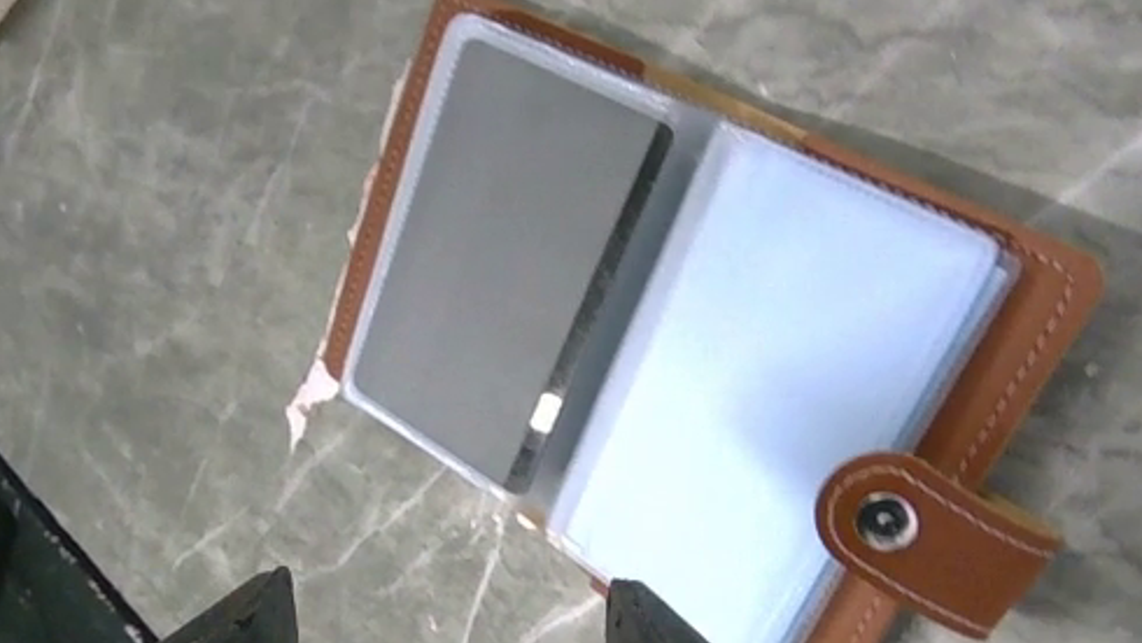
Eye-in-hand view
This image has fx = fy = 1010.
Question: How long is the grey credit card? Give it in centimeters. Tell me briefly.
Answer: Probably 8.4 centimetres.

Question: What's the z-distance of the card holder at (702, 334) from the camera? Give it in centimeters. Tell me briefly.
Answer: It's roughly 19.6 centimetres from the lens.

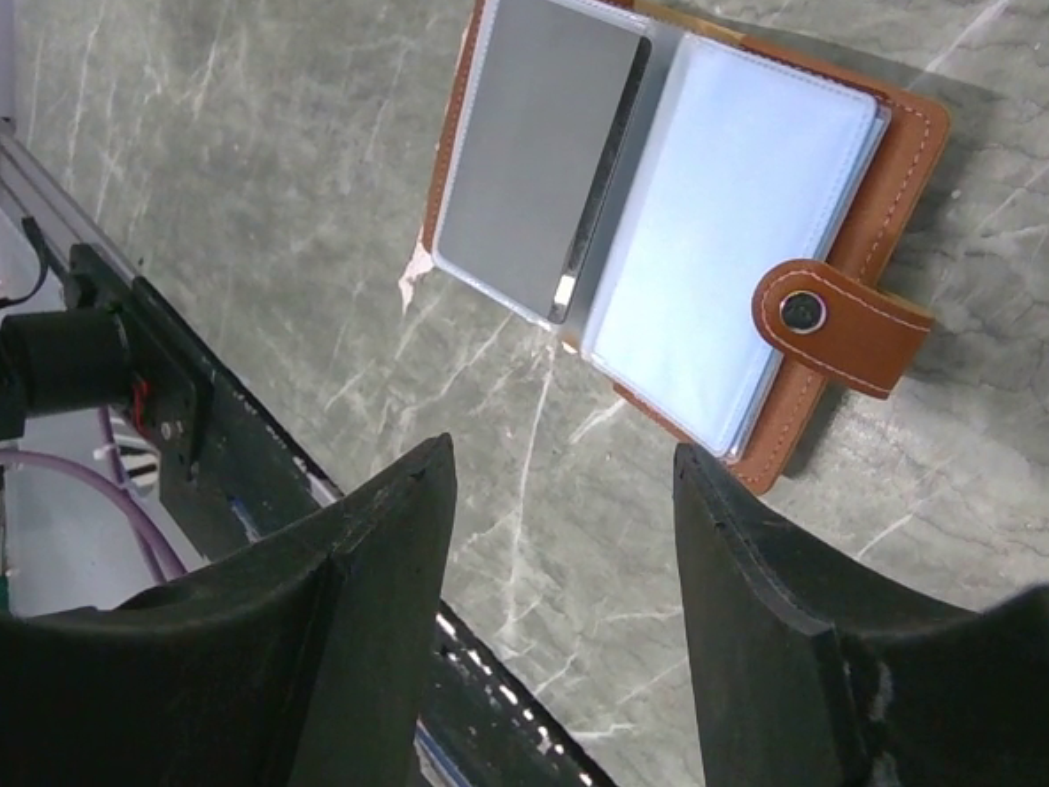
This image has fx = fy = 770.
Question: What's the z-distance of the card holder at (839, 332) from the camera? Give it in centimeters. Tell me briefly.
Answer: It's roughly 16.5 centimetres from the lens.

